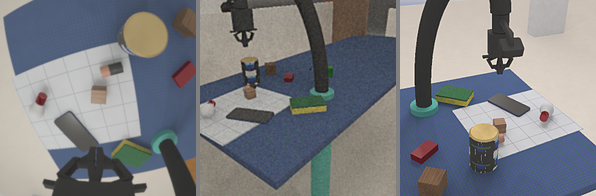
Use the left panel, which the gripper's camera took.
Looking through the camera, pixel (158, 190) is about 72.6 inches away.
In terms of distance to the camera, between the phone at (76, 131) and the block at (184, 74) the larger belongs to the phone.
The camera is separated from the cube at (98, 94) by 11.2 inches.
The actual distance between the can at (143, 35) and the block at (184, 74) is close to 7.3 inches.
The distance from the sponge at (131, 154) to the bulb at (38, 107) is 12.0 inches.
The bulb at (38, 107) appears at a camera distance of 11.9 inches.
